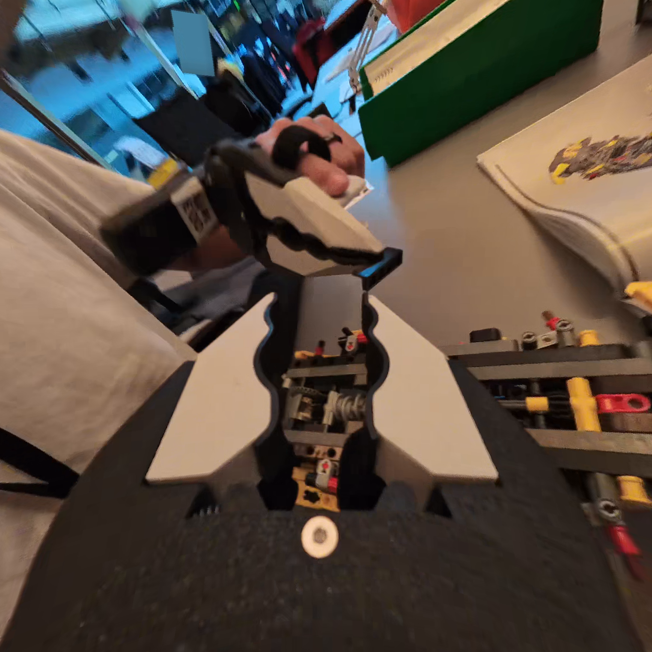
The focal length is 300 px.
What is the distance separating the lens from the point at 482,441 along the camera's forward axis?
6.9cm

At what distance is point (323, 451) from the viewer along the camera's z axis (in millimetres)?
183

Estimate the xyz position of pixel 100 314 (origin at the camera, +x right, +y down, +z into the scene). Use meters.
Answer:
(-0.219, -0.011, 0.293)

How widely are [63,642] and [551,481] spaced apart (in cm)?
8.4

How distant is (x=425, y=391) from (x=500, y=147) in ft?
1.291

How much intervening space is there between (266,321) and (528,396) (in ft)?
0.432

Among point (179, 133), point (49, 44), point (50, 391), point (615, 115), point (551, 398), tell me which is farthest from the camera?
point (49, 44)

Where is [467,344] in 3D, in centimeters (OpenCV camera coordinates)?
(8.1, 1.1, 17.3)

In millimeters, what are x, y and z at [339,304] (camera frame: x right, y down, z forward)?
(16, -24, 361)

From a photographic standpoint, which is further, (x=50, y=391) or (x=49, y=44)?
(x=49, y=44)

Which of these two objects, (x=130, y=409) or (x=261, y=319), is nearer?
(x=261, y=319)

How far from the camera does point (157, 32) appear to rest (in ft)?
15.988

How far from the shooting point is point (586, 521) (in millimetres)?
55

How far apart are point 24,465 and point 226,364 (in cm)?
24.1

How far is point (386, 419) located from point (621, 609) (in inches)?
1.80

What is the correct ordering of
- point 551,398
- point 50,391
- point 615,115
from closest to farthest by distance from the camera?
point 551,398
point 50,391
point 615,115

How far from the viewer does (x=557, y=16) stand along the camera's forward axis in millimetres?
339

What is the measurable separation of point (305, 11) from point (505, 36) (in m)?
4.131

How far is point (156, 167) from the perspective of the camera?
333.9 cm

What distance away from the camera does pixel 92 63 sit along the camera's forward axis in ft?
15.831

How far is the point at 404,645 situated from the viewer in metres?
0.039

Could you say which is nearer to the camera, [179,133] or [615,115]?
[615,115]

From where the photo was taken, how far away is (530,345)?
15.6cm
